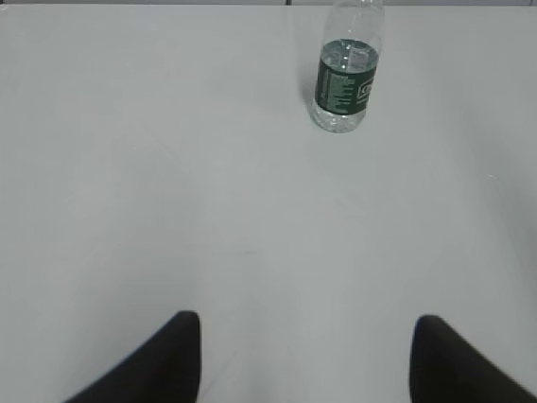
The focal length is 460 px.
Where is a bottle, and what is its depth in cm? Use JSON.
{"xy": [352, 44], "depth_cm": 43.3}
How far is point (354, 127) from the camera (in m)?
0.503
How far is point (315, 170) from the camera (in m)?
0.461
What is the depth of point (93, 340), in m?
0.336
